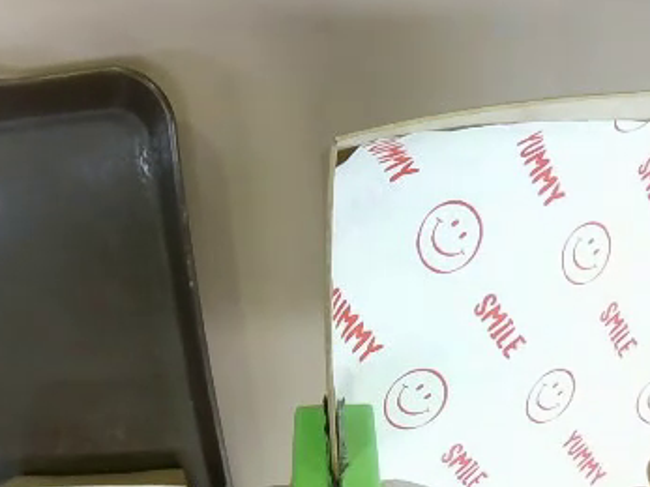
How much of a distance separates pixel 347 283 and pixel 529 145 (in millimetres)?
50

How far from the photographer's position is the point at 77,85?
12.25 inches

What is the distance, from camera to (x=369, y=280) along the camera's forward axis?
0.467ft

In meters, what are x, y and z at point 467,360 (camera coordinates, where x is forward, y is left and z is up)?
(0.155, -0.033, -0.027)

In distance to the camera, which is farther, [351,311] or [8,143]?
[8,143]

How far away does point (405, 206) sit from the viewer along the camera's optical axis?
139 millimetres

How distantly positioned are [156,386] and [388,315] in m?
0.25

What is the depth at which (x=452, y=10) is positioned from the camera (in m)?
0.33

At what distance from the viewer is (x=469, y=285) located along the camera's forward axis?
0.15 metres

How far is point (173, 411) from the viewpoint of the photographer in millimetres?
372

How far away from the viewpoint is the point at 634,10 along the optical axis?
1.097 feet

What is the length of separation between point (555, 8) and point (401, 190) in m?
0.25

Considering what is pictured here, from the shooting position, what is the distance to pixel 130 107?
12.80 inches

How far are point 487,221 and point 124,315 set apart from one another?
25.8 centimetres

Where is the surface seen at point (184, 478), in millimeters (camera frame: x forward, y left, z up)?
(375, 82, -137)

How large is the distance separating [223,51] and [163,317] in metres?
0.14

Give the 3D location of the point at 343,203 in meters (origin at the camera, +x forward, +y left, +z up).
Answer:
(0.137, -0.004, 0.008)

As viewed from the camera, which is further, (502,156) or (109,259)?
(109,259)

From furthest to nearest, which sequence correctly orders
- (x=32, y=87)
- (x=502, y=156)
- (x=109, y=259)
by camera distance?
1. (x=109, y=259)
2. (x=32, y=87)
3. (x=502, y=156)

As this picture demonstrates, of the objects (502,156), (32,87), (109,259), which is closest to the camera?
(502,156)

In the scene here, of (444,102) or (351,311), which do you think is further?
(444,102)

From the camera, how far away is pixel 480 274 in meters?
0.15

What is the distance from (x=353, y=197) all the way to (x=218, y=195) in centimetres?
22.2
